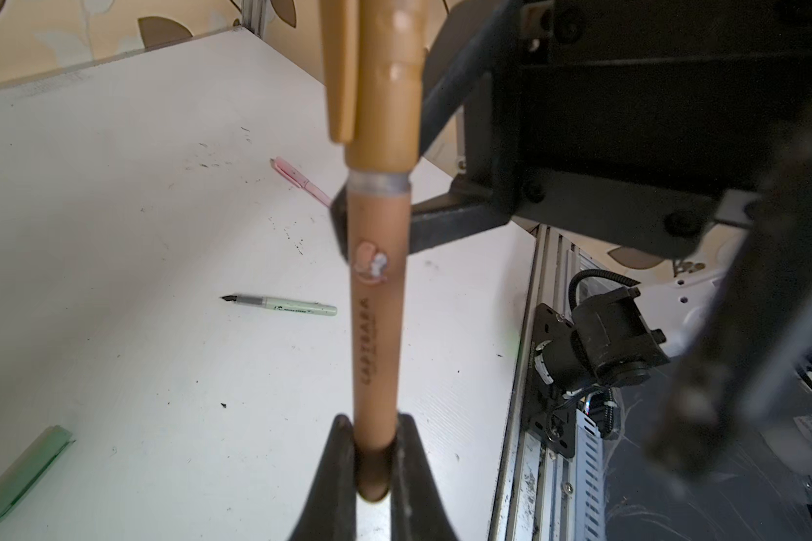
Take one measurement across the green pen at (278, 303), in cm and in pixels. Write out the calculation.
Real size ≈ 12.3 cm
Edge pixels: (222, 297), (336, 311)
Apparent size = sqrt((336 - 222)^2 + (311 - 297)^2) = 115 px
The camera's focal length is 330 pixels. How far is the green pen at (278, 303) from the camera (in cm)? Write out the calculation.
Depth = focal length * real size / apparent size = 330 * 12.3 / 115 = 35.3 cm
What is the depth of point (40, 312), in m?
0.281
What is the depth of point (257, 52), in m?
0.626
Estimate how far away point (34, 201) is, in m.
0.330
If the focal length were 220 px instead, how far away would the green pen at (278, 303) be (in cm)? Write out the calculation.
Depth = focal length * real size / apparent size = 220 * 12.3 / 115 = 23.5 cm
